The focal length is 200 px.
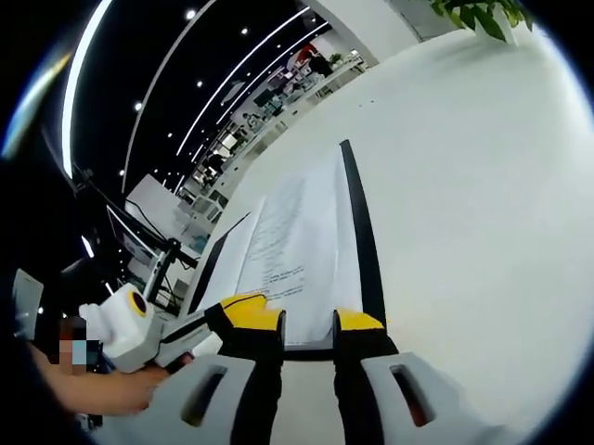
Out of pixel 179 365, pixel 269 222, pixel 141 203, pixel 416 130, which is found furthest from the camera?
pixel 141 203

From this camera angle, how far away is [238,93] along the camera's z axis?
5.007m

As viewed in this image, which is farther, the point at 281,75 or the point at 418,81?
the point at 281,75

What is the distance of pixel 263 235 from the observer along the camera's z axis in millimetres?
290

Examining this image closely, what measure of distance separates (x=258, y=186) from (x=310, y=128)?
9.88 inches

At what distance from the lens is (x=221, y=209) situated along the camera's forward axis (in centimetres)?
294.3

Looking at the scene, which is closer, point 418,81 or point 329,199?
point 329,199

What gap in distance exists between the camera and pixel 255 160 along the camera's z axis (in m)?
1.050

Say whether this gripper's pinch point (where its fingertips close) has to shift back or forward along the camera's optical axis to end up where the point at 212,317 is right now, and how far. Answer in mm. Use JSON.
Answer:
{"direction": "forward", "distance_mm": 37}

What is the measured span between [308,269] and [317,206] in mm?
86

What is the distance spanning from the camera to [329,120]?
0.490m

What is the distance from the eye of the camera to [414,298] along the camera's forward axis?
103 millimetres

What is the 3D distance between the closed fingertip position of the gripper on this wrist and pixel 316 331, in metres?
0.016

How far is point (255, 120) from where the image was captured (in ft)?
16.971

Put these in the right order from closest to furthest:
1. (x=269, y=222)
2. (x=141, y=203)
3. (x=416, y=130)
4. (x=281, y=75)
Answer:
1. (x=416, y=130)
2. (x=269, y=222)
3. (x=141, y=203)
4. (x=281, y=75)

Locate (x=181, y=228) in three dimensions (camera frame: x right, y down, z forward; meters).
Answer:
(-2.737, 0.036, 3.725)

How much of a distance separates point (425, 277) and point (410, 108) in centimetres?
26.0

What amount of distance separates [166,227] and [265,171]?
13.472 feet

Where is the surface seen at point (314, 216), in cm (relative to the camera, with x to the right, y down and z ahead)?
(1.0, -1.2, 22.3)

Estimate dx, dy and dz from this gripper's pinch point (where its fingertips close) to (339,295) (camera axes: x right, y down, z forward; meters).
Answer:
(0.021, -0.011, 0.012)

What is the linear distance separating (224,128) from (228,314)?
6.297m

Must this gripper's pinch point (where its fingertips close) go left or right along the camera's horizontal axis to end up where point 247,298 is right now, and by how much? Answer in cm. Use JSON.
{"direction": "left", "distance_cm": 6.4}

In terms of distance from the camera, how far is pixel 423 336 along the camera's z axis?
0.275 feet

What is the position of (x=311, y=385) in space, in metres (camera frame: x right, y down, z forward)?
(0.005, 0.117, 0.109)

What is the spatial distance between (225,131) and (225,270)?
608.0 cm

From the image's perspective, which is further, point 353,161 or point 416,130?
point 353,161

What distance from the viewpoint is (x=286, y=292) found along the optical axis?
0.575ft
